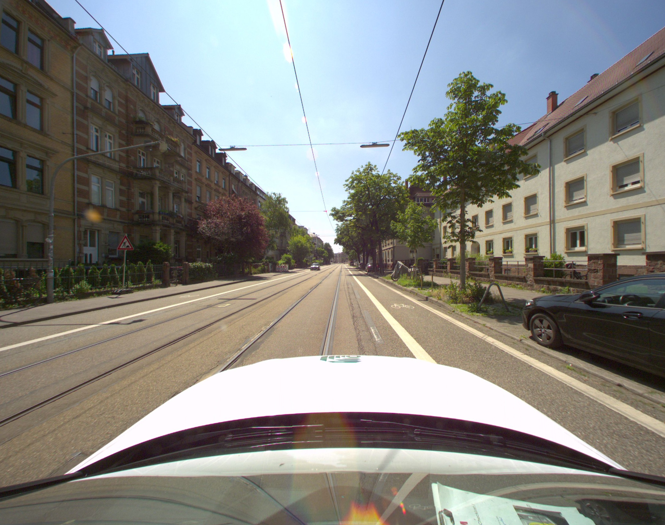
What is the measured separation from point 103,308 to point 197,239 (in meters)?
16.6

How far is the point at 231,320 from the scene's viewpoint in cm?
668

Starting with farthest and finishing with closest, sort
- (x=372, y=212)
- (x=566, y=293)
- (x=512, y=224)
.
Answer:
(x=372, y=212), (x=512, y=224), (x=566, y=293)

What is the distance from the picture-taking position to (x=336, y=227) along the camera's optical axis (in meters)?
51.5

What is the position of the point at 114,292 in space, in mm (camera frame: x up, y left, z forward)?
(-1508, 10853, 12113)

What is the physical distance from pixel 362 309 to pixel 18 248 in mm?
18828

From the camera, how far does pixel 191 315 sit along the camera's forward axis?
7350 mm

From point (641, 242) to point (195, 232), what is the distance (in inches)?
1246

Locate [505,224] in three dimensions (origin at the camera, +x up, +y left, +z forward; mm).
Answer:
(3262, -15139, 22409)

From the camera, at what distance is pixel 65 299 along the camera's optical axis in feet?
33.1

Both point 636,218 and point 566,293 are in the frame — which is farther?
point 636,218

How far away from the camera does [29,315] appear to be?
7532 millimetres

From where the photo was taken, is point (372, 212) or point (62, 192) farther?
point (372, 212)

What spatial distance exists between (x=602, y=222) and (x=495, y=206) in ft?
33.8

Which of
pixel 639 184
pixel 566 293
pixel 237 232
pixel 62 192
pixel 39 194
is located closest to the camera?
pixel 566 293

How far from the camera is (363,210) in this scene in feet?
96.4

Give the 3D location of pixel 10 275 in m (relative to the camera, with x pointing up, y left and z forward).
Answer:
(-0.51, 11.79, 8.97)

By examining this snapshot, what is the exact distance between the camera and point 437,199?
432 inches

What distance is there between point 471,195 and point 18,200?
22500mm

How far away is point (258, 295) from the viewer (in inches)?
474

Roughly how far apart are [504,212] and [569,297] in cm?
2212

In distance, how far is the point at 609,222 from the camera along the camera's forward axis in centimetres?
1365

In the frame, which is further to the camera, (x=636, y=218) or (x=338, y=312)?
(x=636, y=218)
